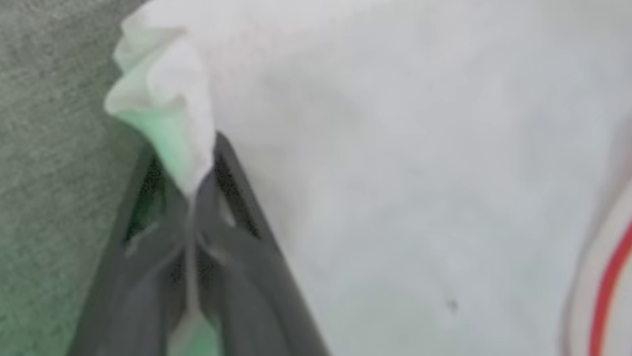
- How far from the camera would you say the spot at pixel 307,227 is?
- 114 millimeters.
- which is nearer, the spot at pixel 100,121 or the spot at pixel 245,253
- The spot at pixel 245,253.
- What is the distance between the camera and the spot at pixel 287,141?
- 113 millimeters.
